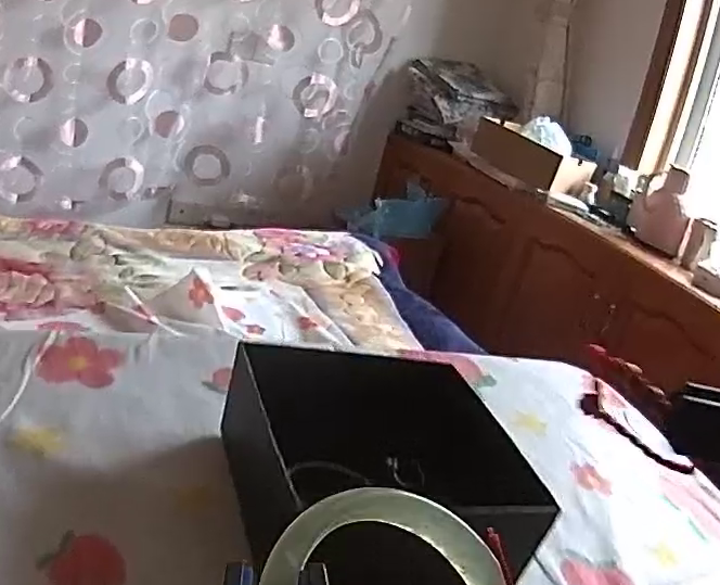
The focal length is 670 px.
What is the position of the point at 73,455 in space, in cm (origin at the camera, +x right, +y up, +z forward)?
(-14.0, -7.7, 29.8)

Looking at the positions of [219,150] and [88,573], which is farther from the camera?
[219,150]

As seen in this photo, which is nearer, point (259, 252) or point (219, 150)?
point (259, 252)

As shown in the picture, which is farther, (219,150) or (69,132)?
(219,150)

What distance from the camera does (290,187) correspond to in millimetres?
2307

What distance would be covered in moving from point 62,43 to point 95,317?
1203mm

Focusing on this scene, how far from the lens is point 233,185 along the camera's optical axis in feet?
7.279

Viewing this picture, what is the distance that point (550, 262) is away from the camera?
1783 mm

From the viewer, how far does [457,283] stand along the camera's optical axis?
2.091 meters

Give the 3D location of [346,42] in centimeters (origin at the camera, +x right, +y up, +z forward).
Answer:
(-2.7, 85.8, 217.6)

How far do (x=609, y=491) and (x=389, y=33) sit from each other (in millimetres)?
2099

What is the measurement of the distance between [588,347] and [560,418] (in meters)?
1.228

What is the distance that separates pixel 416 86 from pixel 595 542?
2.184m

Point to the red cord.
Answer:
[626,407]

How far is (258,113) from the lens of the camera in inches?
84.75

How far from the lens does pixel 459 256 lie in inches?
82.57

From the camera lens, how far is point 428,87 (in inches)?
90.67

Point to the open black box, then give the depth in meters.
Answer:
[387,440], 0.372 meters

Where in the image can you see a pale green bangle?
(387,548)

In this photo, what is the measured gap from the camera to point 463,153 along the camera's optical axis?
2142 mm
